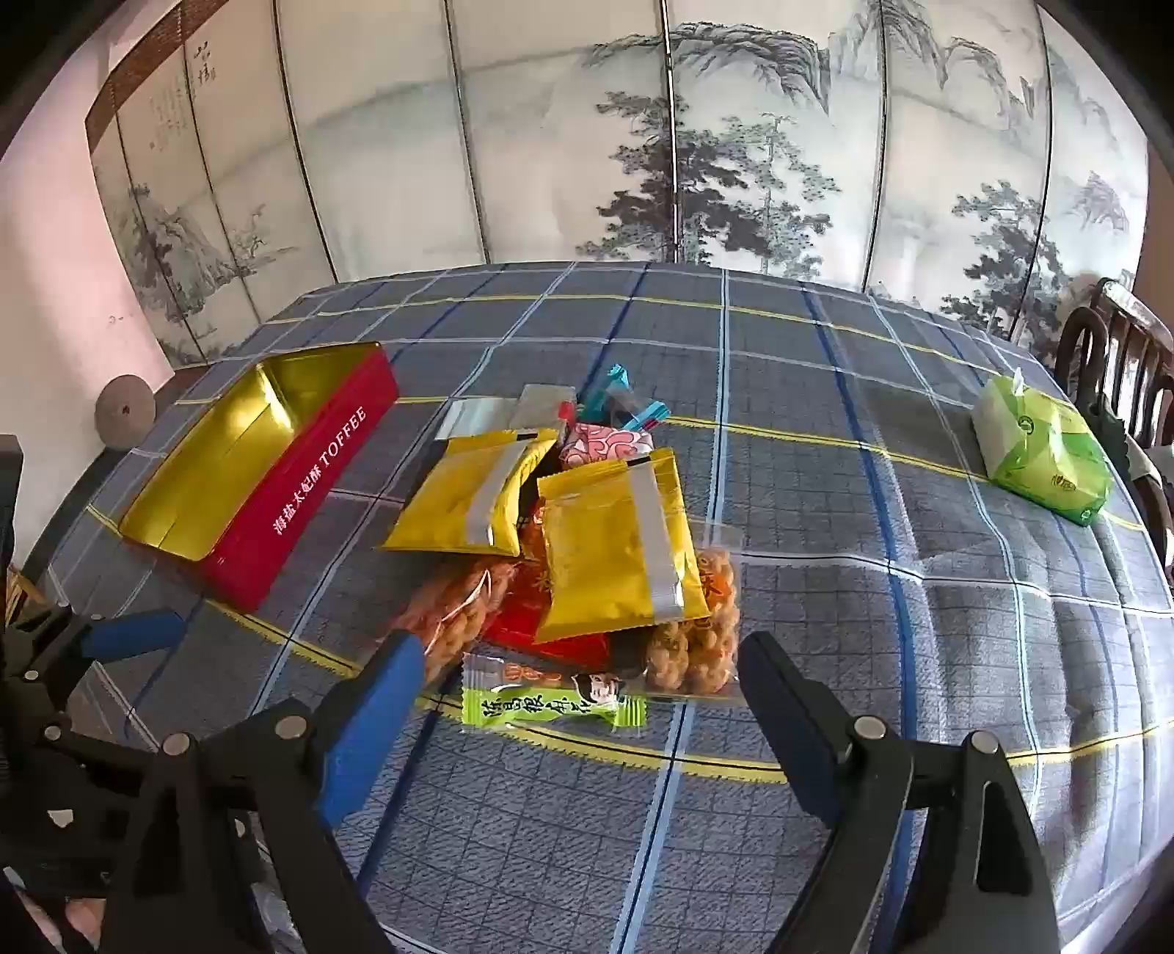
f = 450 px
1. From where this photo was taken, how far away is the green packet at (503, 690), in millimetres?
163 millimetres.
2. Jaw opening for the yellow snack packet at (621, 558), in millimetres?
64 millimetres.
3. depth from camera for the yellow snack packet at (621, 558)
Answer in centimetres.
18.9 centimetres.
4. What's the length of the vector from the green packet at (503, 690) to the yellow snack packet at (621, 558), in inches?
2.9 inches.
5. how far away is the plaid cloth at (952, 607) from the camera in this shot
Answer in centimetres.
18.1 centimetres.
